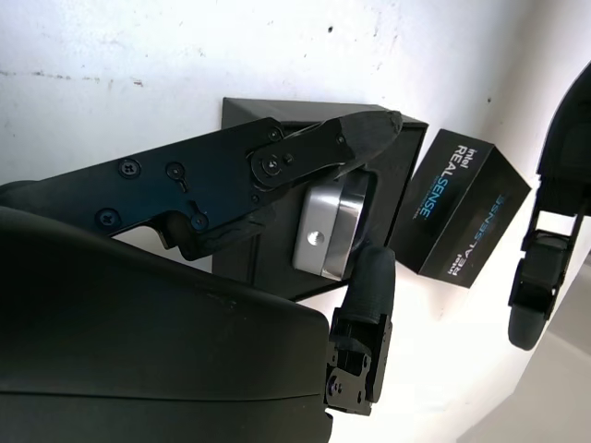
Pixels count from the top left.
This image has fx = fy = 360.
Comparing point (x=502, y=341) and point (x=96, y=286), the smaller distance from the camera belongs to point (x=96, y=286).
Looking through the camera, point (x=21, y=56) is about 0.11 m away.
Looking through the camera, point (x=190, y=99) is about 0.14 m away.
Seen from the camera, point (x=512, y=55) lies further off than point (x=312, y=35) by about 0.08 m.
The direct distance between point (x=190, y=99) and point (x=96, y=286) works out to 0.10 m.
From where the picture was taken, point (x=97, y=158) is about 0.13 m away.
